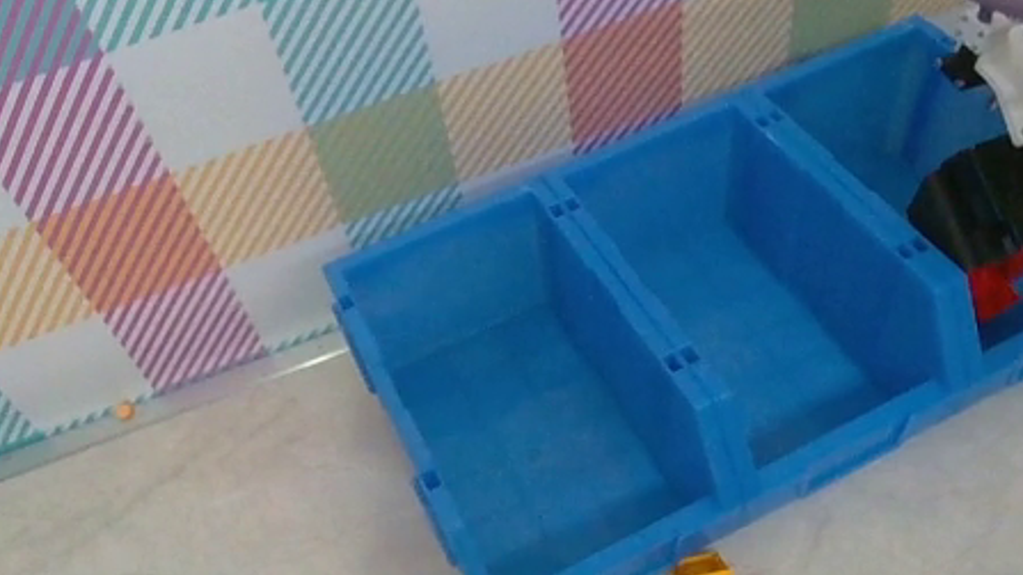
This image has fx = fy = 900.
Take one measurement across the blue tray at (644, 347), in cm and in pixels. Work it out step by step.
Physical size ≈ 24.6 cm
Edges: (660, 127), (835, 478)
Apparent size = sqrt((835 - 660)^2 + (478 - 127)^2) = 392 px
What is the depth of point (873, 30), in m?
0.682
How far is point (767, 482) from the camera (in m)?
0.494
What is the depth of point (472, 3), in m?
0.546
